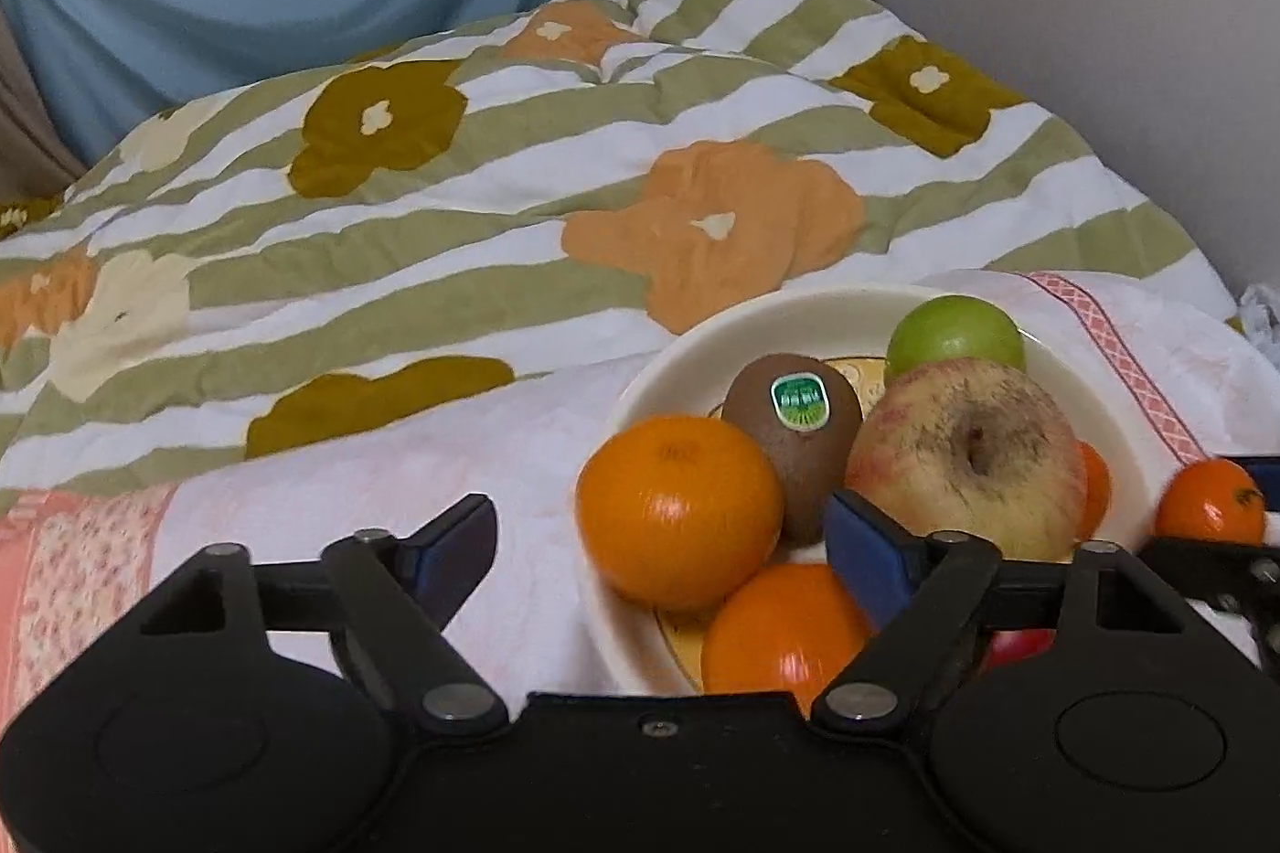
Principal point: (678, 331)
Question: Assuming the axes x right, y down, z forward, what is the location of the round green apple in centimetres relative to the camera?
Answer: (9.7, -0.8, 22.1)

